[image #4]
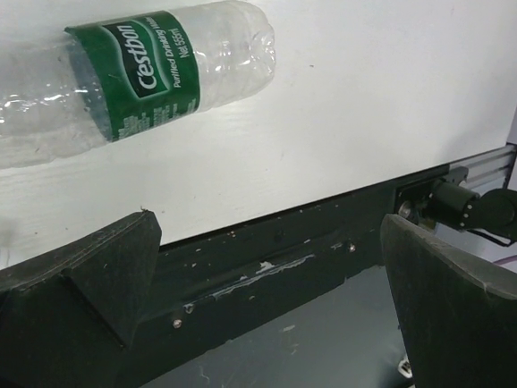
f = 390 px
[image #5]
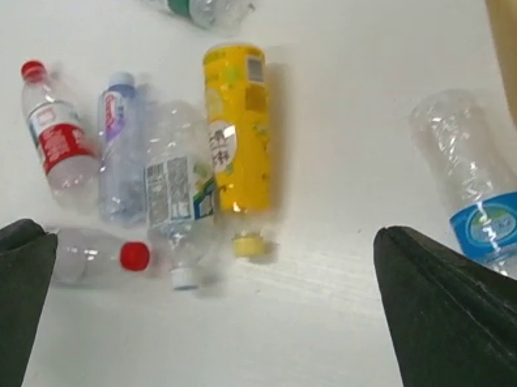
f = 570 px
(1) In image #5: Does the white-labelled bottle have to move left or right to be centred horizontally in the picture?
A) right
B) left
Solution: A
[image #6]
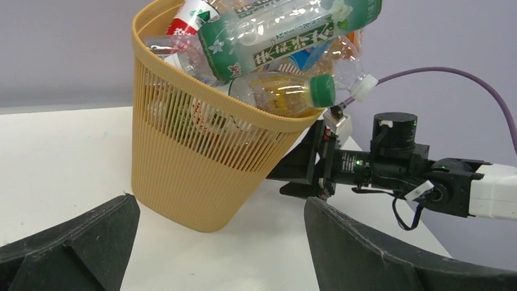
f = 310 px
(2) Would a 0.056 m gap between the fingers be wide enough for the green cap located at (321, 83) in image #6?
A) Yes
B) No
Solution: A
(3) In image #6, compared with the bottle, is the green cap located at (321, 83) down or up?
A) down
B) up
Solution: A
